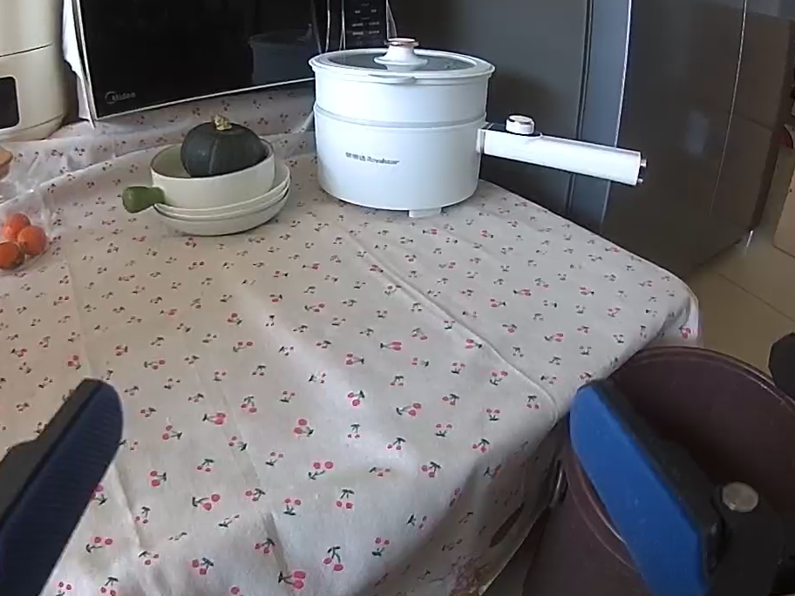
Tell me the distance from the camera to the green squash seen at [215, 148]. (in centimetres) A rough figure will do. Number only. 60
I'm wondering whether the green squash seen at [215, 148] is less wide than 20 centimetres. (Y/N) Y
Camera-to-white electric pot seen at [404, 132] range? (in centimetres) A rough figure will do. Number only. 60
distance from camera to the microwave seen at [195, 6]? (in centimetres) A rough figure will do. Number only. 65
